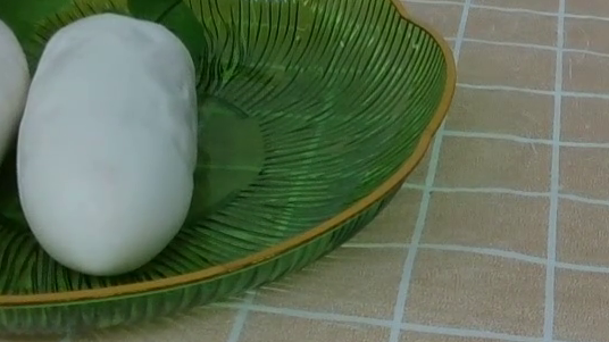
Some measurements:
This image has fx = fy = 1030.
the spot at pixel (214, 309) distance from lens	33.5 cm
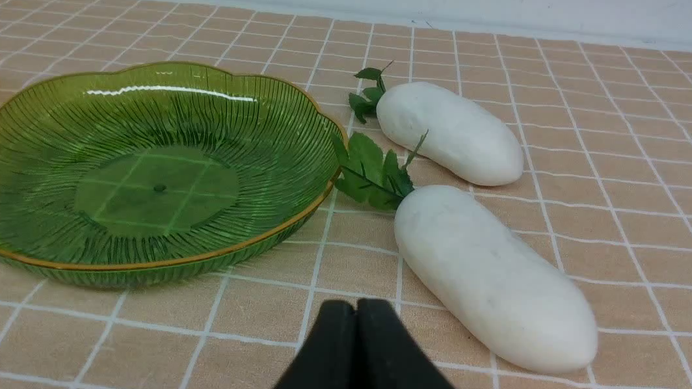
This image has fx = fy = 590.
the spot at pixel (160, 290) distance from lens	31.7 cm
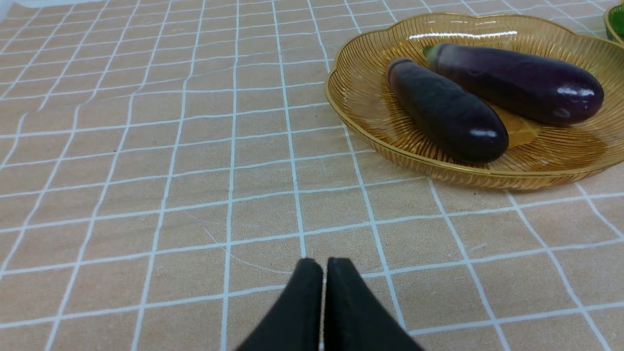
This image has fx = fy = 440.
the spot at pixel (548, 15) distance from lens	55.3 cm
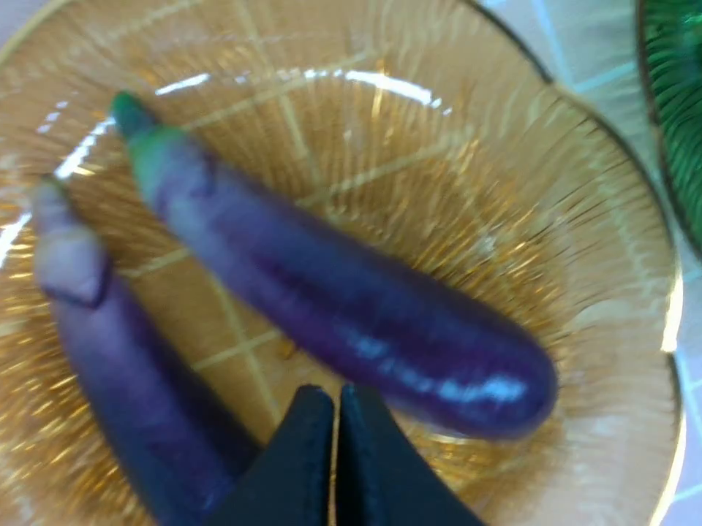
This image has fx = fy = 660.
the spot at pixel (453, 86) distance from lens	21.3 cm
